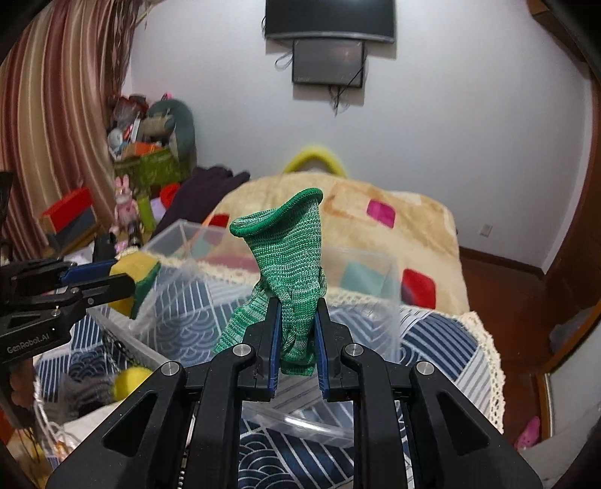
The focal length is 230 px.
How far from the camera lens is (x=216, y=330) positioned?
0.220 m

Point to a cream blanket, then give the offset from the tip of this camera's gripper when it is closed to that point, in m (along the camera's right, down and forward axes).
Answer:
(376, 229), offset (0.204, -0.086, 0.424)

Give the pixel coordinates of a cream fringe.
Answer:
(495, 375)

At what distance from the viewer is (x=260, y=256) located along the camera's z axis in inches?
5.10

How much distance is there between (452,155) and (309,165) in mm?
913

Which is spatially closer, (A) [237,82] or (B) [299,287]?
(B) [299,287]

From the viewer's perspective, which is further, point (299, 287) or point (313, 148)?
point (313, 148)

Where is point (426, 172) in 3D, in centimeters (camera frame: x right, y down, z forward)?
(80.8, -47.3, 119.9)

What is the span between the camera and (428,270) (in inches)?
18.44

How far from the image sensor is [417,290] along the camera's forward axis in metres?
0.417

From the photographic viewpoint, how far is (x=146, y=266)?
0.167 meters

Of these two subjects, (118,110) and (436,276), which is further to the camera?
(118,110)

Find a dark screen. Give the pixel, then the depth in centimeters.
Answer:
[328, 61], 93.4 centimeters

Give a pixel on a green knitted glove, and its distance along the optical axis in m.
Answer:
(290, 258), 0.124 m

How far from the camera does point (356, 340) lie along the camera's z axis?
8.17 inches

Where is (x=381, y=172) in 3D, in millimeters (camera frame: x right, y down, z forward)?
(538, -471, 1296)

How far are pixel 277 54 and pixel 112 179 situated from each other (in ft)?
4.606

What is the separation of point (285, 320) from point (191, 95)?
178.4cm

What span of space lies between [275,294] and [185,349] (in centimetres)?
14.7

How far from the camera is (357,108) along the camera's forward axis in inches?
43.98

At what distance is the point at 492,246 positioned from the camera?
1.285m
